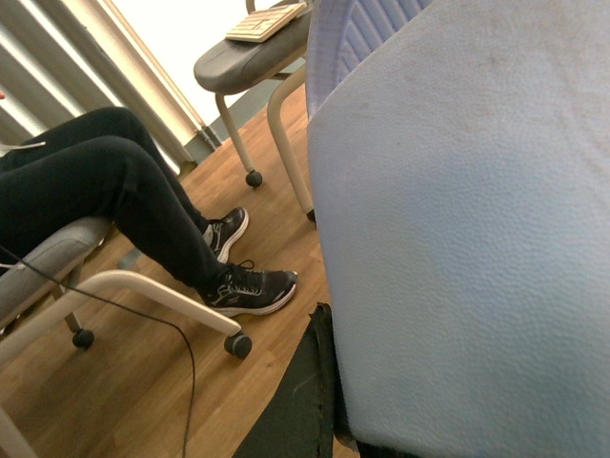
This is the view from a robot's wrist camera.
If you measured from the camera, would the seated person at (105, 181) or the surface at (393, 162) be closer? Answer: The surface at (393, 162)
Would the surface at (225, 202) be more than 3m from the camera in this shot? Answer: No
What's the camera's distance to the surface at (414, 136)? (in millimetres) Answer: ~64mm
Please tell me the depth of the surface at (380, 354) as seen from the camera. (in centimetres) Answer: ~6.8cm
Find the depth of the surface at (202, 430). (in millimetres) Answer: ~790mm
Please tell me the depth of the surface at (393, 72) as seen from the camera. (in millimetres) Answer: ~69mm
